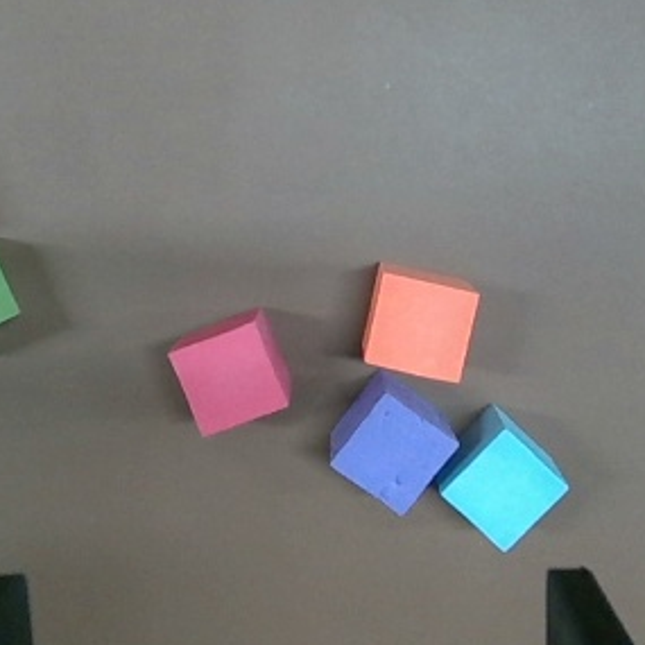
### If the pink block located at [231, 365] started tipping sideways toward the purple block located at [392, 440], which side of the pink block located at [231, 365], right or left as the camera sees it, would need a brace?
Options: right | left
right

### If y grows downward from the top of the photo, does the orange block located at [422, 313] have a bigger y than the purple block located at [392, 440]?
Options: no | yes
no

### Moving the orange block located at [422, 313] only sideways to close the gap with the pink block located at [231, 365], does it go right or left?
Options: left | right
left

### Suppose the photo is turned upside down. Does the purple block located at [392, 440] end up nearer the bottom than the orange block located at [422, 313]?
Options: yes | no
no

